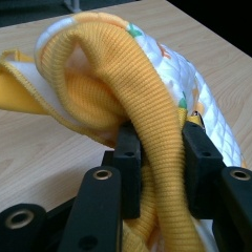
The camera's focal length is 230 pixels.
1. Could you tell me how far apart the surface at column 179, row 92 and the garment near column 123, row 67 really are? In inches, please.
They're about 1.1 inches apart.
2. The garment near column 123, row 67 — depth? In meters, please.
Around 0.087 meters.
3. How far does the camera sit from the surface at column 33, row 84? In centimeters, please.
10.4 centimeters, roughly.
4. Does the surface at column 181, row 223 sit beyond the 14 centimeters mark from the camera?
no
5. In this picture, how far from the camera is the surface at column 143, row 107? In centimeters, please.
8.8 centimeters or so.
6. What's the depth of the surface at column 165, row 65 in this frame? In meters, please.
It's about 0.099 meters away.
